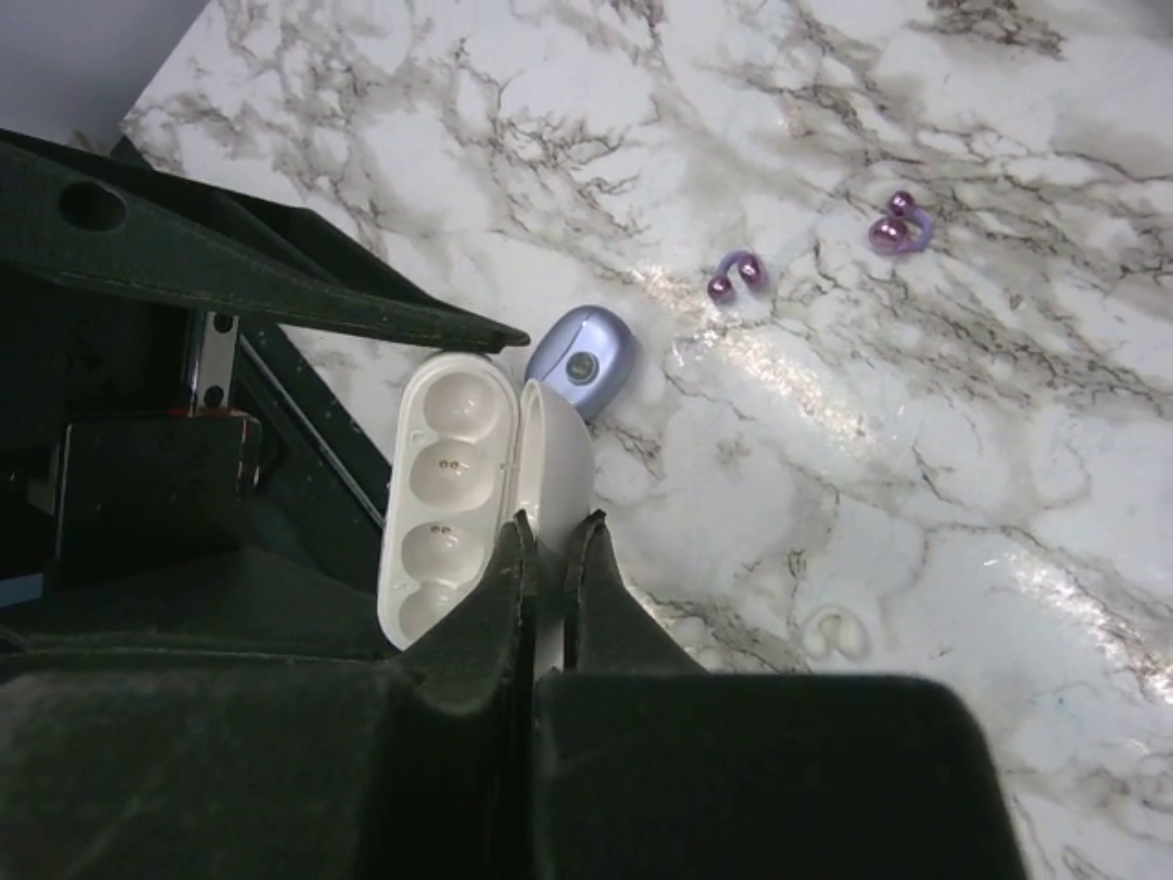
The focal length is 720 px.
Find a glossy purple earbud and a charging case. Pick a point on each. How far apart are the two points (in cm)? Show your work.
Glossy purple earbud: pixel (889, 237), depth: about 32.9 cm
Charging case: pixel (482, 453), depth: about 14.9 cm
Offset across the image: about 18.7 cm
Depth offset = 32.9 - 14.9 = 18.0 cm
Distance = sqrt(offset across the image^2 + depth offset^2) = sqrt(18.7^2 + 18.0^2) = 26.0 cm
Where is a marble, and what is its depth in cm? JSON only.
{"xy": [919, 444], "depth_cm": 32.1}
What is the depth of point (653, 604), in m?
0.354
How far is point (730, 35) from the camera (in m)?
0.392
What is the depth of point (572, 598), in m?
0.101
